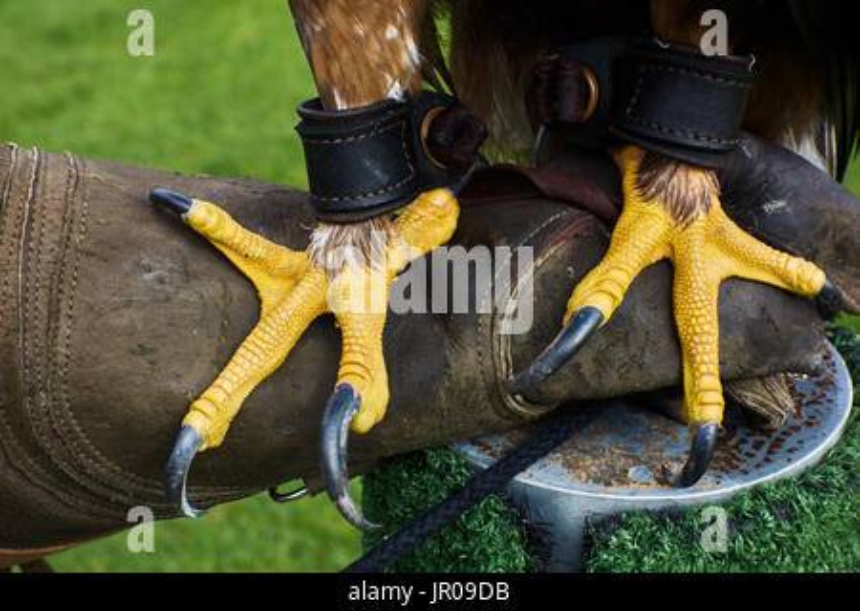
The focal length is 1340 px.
Q: Looking at the picture, what's the actual width of the leather jess strap near (643, 98)?
1: 5.1 centimetres
2: 2.7 centimetres
A: 2
Q: What depth does the camera see the leather jess strap near (643, 98) at?
1: 35.3 centimetres
2: 141.0 centimetres
3: 17.7 centimetres
4: 70.6 centimetres
A: 1
